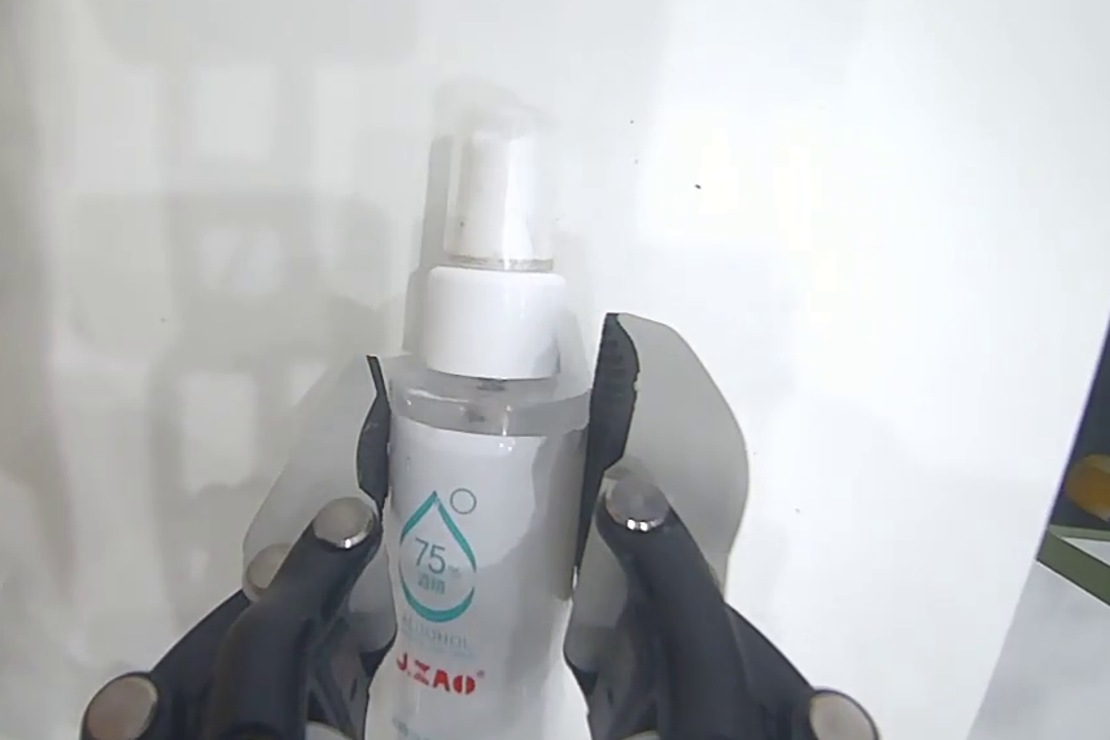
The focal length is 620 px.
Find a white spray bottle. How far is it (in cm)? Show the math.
Location: (471, 692)
Opposite edges: (390, 445), (581, 446)
Size in pixels = √((581 - 390)² + (446 - 445)²) = 191 px
True size ≈ 3.3 cm
Depth = focal length · true size / size in pixels = 620 · 3.3 / 191 = 10.7 cm
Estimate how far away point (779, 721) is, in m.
0.069
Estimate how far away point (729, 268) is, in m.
0.130
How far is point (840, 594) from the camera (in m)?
0.143
